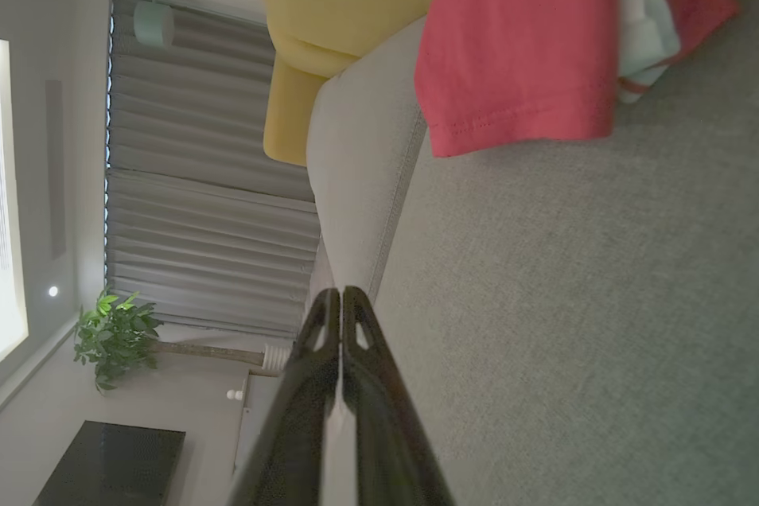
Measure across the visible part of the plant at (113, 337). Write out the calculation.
Physical size ≈ 71.2 cm
Opposite edges: (74, 357), (153, 317)
Size in pixels = sqrt((153 - 74)^2 + (357 - 317)^2) = 89 px
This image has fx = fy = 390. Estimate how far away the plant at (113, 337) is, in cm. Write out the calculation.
Depth = focal length * physical size / size in pixels = 390 * 71.2 / 89 = 312.0 cm
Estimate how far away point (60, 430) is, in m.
2.772
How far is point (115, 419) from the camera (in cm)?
296.8
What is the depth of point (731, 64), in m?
0.116
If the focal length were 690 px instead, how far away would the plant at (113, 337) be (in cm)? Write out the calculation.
Depth = focal length * physical size / size in pixels = 690 * 71.2 / 89 = 552.0 cm
